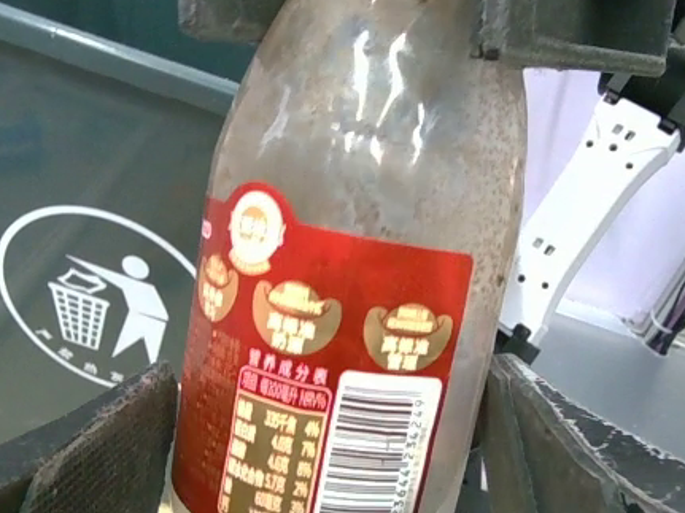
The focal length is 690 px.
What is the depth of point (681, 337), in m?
0.877
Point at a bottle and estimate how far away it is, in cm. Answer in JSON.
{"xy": [369, 161], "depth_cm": 10.5}
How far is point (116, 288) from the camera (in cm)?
36.5
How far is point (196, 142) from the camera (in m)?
0.302
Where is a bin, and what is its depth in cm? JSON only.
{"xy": [46, 99], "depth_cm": 30.3}
